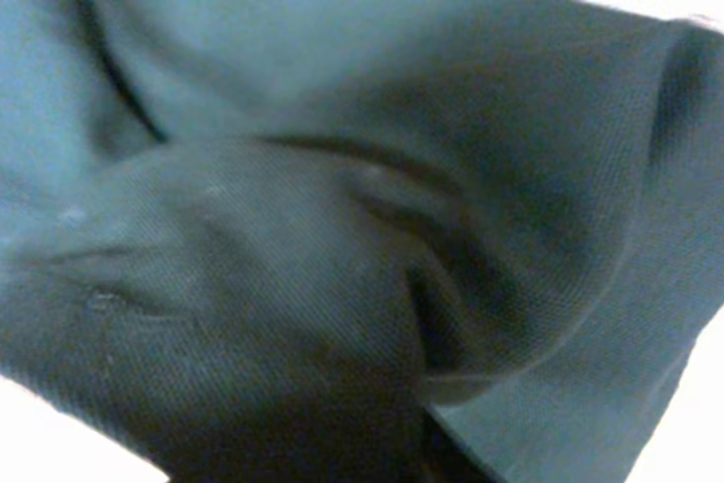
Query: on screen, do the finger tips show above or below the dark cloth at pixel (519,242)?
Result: Below.
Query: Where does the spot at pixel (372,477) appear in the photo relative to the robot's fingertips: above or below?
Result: Below.
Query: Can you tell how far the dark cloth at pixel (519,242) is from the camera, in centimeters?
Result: 11.1 centimetres.
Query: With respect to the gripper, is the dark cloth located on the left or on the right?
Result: Right.
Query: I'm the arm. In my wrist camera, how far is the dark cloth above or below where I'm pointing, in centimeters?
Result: 2.4 centimetres up.
